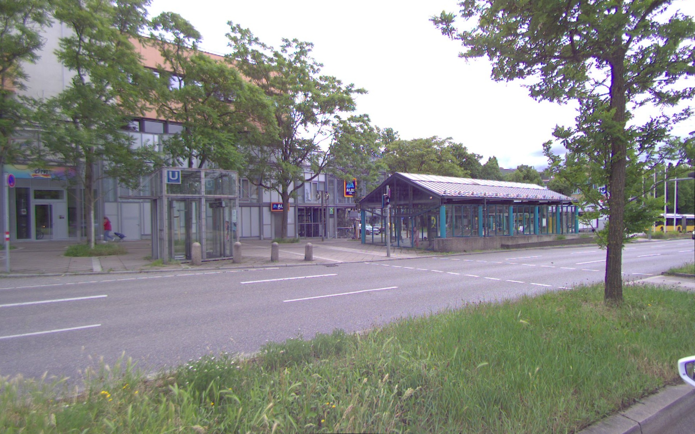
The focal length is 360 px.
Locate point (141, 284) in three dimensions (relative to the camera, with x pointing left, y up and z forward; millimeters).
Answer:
(5387, -1600, 9198)

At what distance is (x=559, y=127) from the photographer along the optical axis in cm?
535

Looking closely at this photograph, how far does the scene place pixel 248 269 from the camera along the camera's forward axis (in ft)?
39.3

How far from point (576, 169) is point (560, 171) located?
0.74 m

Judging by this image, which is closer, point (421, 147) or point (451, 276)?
point (451, 276)

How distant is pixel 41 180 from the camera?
72.6ft

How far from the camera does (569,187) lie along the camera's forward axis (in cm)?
553

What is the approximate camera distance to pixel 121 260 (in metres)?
13.3

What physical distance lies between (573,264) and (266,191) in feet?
79.2

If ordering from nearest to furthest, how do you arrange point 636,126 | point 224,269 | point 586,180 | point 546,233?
point 636,126 < point 586,180 < point 224,269 < point 546,233

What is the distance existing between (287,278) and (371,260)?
5.59m

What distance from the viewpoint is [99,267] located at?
1154 centimetres

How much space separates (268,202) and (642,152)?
1087 inches

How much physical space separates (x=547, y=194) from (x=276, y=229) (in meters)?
22.7

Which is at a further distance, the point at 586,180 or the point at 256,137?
the point at 256,137

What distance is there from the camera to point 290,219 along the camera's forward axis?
32.1 metres

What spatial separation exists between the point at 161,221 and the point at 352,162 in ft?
52.1

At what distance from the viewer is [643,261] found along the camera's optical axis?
41.8 feet

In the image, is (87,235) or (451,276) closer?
(451,276)

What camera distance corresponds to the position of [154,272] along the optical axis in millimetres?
11380

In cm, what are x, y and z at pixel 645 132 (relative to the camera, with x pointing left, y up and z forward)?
(-419, 119, 506)

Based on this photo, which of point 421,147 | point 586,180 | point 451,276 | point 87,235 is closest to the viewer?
point 586,180

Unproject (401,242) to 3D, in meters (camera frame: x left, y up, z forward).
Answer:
(-3.25, -1.40, 22.52)
